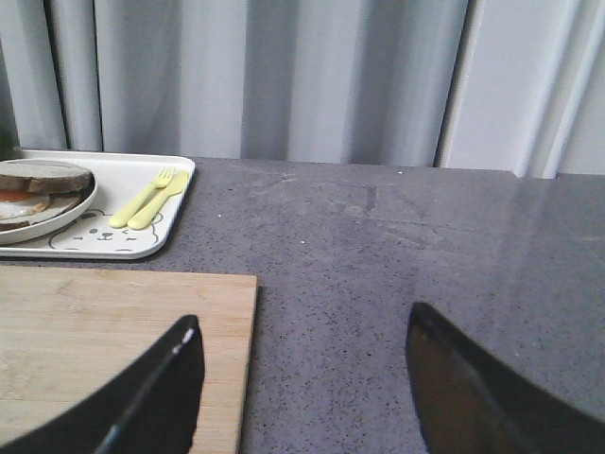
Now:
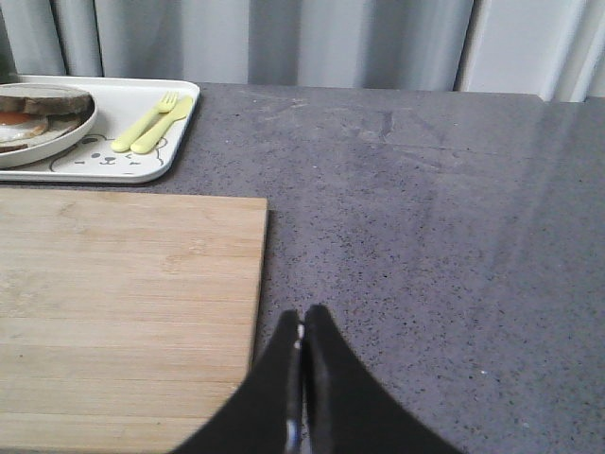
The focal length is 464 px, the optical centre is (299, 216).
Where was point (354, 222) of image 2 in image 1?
[340, 299]
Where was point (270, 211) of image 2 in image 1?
[260, 287]
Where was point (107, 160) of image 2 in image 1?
[104, 236]
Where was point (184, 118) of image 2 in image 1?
[180, 193]
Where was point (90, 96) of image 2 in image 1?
[91, 174]
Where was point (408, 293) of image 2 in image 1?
[391, 372]
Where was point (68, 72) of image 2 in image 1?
[69, 145]
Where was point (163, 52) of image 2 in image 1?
[161, 128]
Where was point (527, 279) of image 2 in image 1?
[504, 358]
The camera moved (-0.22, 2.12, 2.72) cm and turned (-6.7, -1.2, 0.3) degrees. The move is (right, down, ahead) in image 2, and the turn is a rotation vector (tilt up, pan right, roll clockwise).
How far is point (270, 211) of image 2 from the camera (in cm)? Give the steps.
In image 1: (260, 287)
Lens distortion: small
Corrected for the turn = (260, 287) rotated by (6.7, 1.2, -0.3) degrees = (270, 232)
Parallax in y = 232 - 211 = 21 px
Pixels from centre = 232 - 216 = 16 px
Depth = (focal length · move down - pixels from centre · move ahead) / parallax = (464 · 2.12 - 16 · 2.72) / 21 = (983.68 - 43.52) / 21 = 940.16 / 21 = 44.8 cm
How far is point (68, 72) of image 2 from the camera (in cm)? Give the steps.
In image 1: (69, 145)
Lens distortion: small
Corrected for the turn = (69, 145) rotated by (6.7, 1.2, -0.3) degrees = (75, 90)
Parallax in y = 90 - 72 = 18 px
Pixels from centre = 90 - 216 = -126 px
Depth = (focal length · move down - pixels from centre · move ahead) / parallax = (464 · 2.12 - (-126) · 2.72) / 18 = (983.68 - (-342.72)) / 18 = 1326.4 / 18 = 73.7 cm
